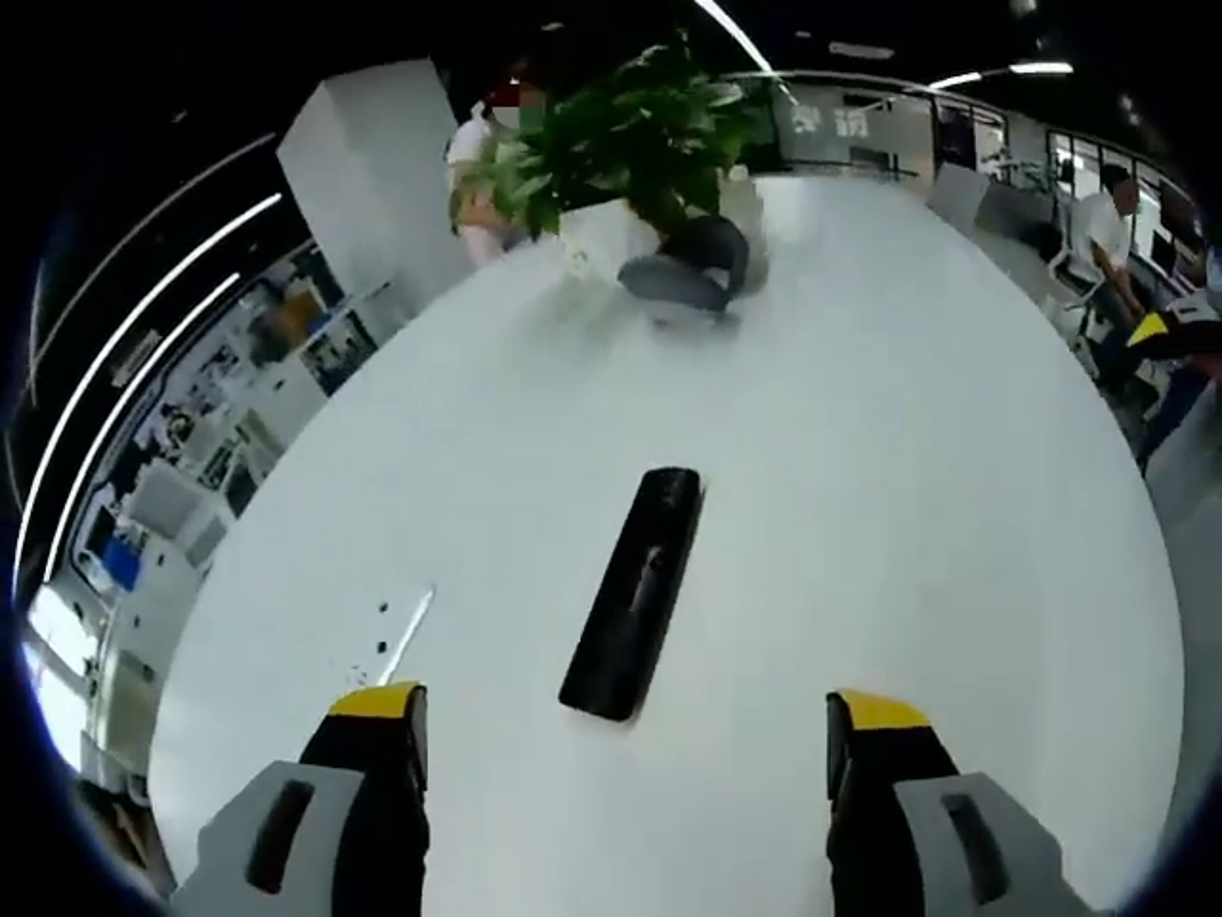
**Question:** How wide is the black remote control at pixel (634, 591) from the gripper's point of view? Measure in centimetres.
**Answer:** 4.1

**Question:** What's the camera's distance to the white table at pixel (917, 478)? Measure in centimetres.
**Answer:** 21.3

